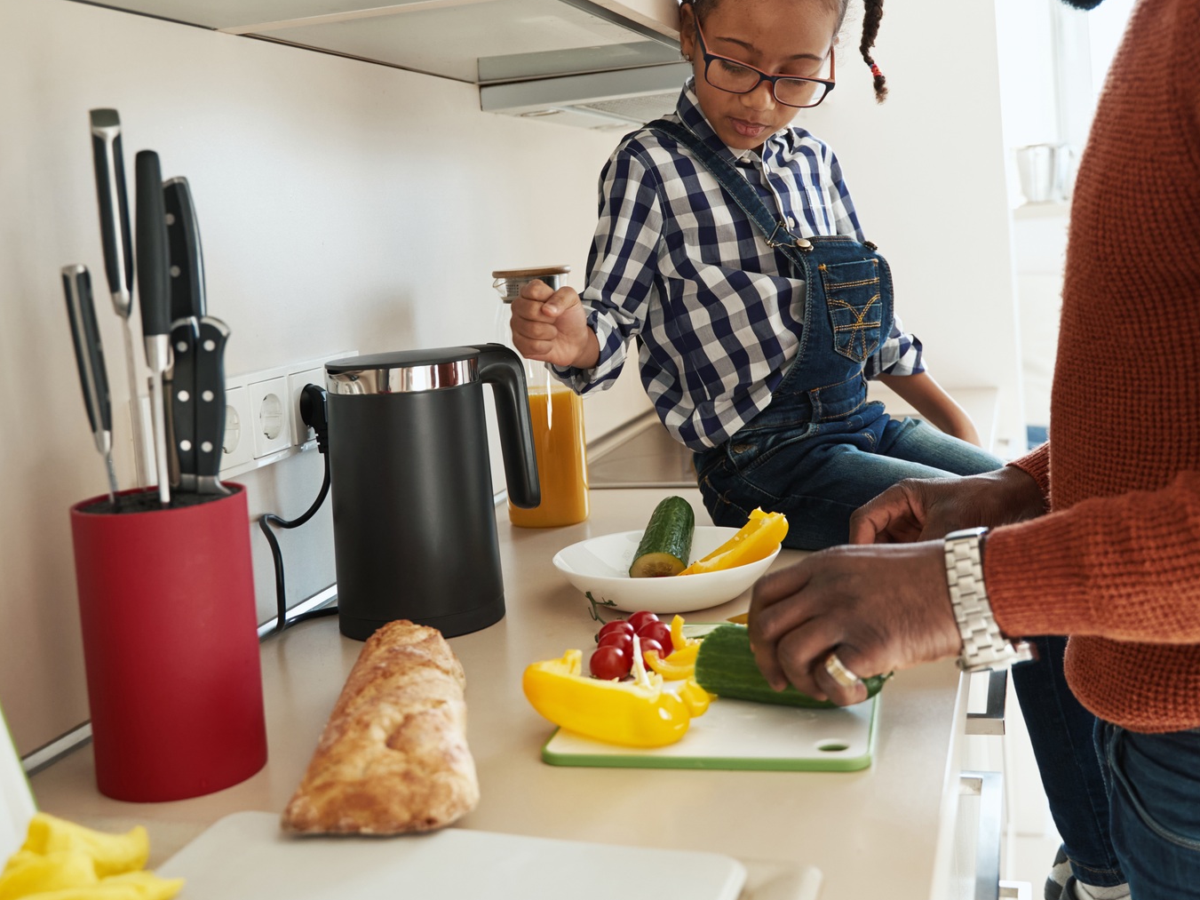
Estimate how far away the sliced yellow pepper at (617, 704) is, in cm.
80.1
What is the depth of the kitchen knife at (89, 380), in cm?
74.6
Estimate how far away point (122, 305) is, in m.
0.762
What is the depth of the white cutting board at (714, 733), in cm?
79.5
